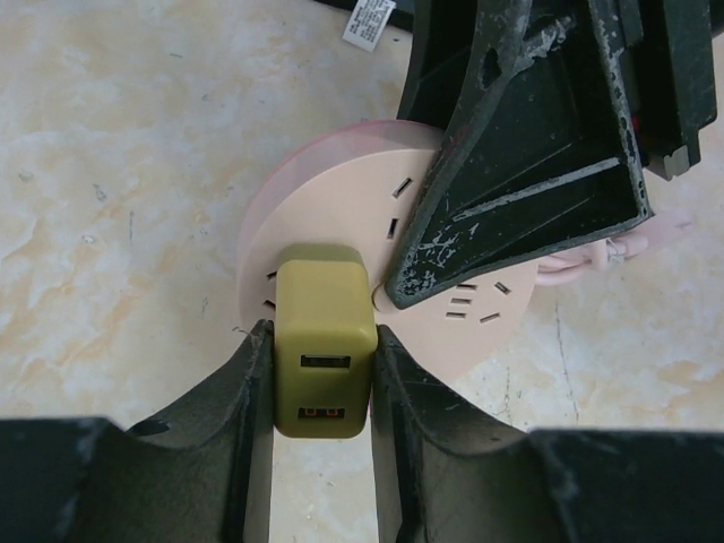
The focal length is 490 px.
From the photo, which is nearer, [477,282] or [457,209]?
[457,209]

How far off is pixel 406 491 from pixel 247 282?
103 mm

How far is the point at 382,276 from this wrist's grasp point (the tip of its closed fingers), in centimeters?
3.0

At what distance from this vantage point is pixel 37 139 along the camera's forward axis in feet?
0.801

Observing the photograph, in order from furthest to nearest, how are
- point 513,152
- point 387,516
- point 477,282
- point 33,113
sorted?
1. point 33,113
2. point 477,282
3. point 513,152
4. point 387,516

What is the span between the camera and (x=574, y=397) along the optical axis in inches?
11.15

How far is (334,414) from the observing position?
13.0 cm

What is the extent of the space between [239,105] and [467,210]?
0.177 metres

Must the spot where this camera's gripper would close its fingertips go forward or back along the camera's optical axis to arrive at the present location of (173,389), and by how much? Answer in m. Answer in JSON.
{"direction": "forward", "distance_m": 0.088}

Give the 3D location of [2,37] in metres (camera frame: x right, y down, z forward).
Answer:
(-0.196, -0.128, 0.250)

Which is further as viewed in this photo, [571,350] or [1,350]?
[571,350]

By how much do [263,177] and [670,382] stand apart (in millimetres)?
265

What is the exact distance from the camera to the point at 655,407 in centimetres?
29.3

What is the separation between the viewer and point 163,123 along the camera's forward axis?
261 millimetres

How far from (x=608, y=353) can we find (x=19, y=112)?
35.4 centimetres

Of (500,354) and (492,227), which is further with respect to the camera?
(500,354)

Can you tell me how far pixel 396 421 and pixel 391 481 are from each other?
0.011 meters

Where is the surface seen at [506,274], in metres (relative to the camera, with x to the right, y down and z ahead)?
(0.050, 0.001, 0.176)

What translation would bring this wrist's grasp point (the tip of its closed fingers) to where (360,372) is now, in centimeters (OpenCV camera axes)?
(1.1, 0.6, -2.5)

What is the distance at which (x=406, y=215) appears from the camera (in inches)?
6.12

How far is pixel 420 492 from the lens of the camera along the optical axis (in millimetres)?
61

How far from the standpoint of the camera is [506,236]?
0.516ft

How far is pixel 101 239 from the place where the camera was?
0.794 feet

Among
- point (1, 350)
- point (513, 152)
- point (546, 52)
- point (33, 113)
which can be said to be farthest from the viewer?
point (33, 113)

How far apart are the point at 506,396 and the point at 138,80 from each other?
268 mm

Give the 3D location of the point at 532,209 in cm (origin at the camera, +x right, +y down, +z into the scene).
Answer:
(5.1, -1.9, 15.3)

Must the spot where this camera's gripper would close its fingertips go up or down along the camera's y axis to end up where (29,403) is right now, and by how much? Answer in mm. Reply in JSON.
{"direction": "down", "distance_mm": 44}
